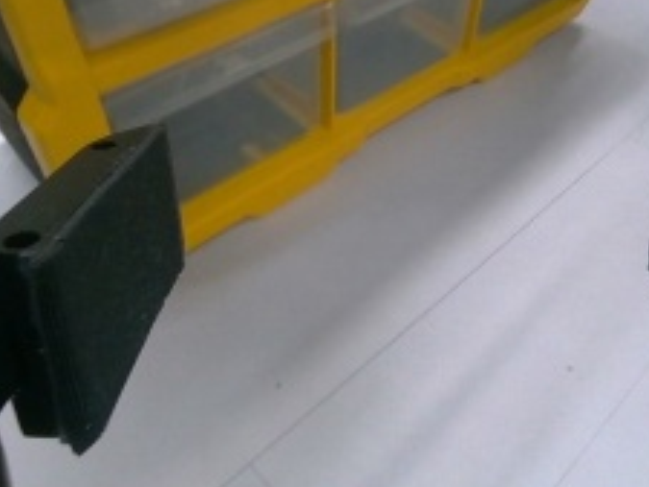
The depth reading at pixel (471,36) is 391 millimeters.
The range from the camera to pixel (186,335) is 293 millimeters.
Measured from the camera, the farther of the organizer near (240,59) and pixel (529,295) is pixel (529,295).
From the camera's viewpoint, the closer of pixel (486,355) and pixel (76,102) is pixel (76,102).
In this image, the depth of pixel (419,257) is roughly 323 millimeters.
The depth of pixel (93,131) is 235 millimeters.
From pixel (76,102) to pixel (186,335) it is 116 millimeters.
